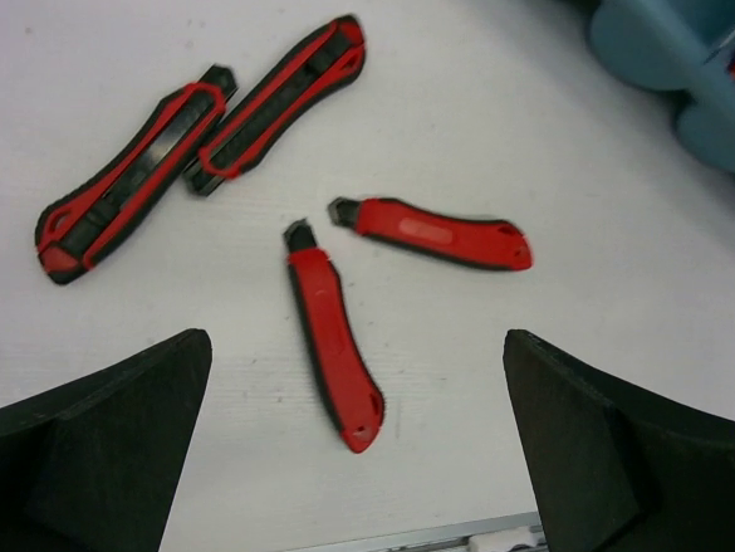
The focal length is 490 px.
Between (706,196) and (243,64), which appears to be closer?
(243,64)

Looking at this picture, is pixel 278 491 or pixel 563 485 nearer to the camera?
pixel 563 485

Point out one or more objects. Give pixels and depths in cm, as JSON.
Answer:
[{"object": "bench", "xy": [573, 141], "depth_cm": 41.6}]

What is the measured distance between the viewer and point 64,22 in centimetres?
28.3

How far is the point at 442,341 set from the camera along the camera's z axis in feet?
1.223

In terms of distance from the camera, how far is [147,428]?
0.360ft

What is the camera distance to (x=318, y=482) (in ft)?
1.112

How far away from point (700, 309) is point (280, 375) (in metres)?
0.416

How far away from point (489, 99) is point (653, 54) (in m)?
0.120

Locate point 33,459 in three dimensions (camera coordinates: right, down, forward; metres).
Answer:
(-0.051, 0.028, 0.074)

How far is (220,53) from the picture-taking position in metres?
0.313

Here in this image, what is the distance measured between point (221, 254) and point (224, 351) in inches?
2.44

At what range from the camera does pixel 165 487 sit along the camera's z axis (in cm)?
11.9

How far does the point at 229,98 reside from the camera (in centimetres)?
30.4

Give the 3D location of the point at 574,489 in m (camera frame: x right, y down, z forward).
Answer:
(0.042, 0.043, 0.097)

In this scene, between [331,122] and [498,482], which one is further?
[498,482]

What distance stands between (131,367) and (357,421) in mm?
234

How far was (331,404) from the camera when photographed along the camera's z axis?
0.323 metres
